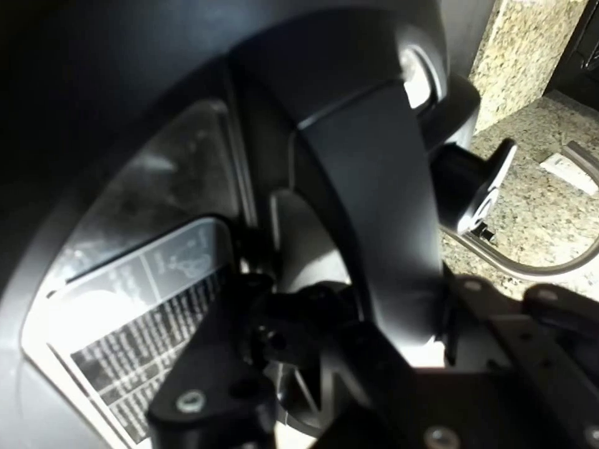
Input: What is the depth value of the spot at pixel <362, 389>, in m? Round it.
Output: 0.08 metres
Input: which is nearer, the spot at pixel <465, 412> or the spot at pixel <359, 255>
Output: The spot at pixel <465, 412>
Input: depth from camera for the spot at pixel <340, 143>
Use m. Round it.
Output: 0.11 metres
Input: The spot at pixel <28, 206> nearer to the lens than the spot at pixel <554, 168>? Return a boolean.
Output: True
Input: How far is the spot at pixel <554, 168> away from the spot at pixel <362, 389>, in m? Round it.
Output: 1.09 metres
Input: From where this photo was taken, how far away is the spot at pixel <222, 74>, in m? Round it.
Output: 0.12 metres
Input: What is the direct line distance between the spot at pixel <222, 74> and the spot at pixel <340, 143>, in m? Round it.
Output: 0.03 metres
